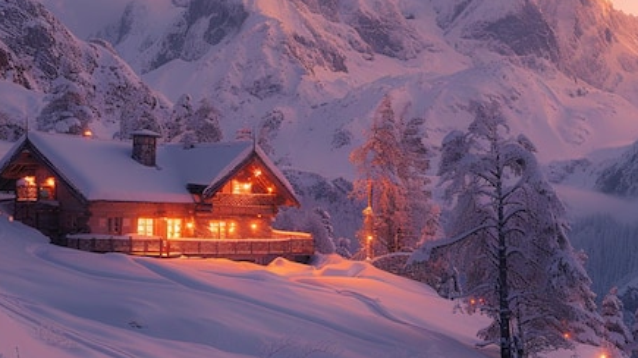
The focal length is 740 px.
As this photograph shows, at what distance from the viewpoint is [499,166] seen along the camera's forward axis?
76.4 feet

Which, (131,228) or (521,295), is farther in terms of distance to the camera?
(131,228)

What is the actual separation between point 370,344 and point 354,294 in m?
8.66

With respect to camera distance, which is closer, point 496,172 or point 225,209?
point 496,172

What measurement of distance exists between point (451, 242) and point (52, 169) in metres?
20.9

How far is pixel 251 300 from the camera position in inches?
893

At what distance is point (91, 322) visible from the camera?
16231 mm

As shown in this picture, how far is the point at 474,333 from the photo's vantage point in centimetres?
2999

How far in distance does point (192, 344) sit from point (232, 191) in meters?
23.8

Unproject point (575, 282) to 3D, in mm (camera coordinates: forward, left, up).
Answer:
(22670, -7800, -3138)

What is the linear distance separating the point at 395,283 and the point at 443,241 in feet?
41.5

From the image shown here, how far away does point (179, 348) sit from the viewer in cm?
1497

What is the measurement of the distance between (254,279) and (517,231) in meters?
9.68

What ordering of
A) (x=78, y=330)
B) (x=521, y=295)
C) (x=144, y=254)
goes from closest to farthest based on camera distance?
(x=78, y=330) < (x=521, y=295) < (x=144, y=254)

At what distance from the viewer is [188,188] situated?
38.8m

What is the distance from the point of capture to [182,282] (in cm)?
2474

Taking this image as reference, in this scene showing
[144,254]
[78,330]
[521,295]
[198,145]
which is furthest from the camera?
[198,145]

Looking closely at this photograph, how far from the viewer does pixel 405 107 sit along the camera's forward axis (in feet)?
178

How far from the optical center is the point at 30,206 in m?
36.6

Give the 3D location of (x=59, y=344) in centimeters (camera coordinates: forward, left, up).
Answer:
(1120, 386, -245)

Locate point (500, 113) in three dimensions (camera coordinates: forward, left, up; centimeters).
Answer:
(2372, -582, 209)

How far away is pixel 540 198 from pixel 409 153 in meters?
26.5

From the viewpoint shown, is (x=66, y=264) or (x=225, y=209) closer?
(x=66, y=264)
